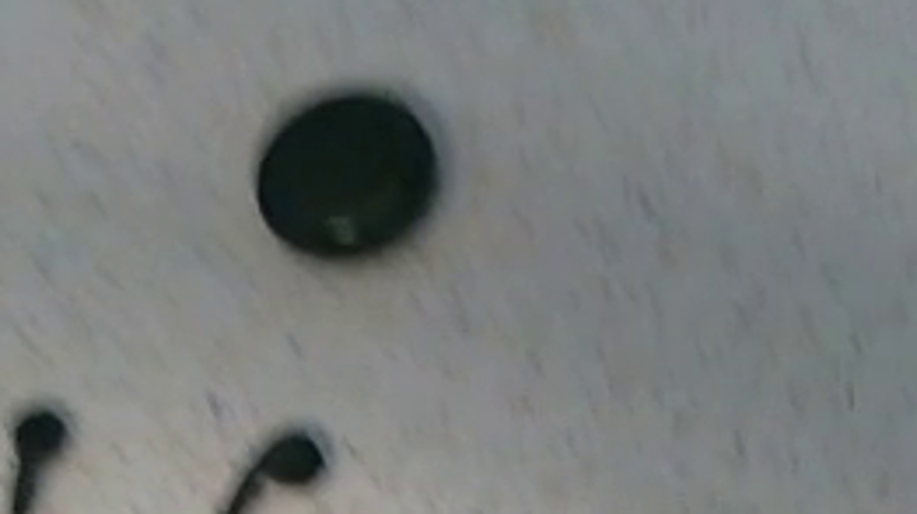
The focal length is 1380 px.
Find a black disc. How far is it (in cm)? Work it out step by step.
Location: (351, 176)
Opposite edges: (260, 174), (435, 174)
Apparent size = 435 - 260 = 175 px
True size ~ 4.6 cm
Distance from the camera = focal length * true size / apparent size = 1380 * 4.6 / 175 = 36.3 cm
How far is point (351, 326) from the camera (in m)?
0.362
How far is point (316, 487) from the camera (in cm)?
34.9
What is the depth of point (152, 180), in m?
0.389
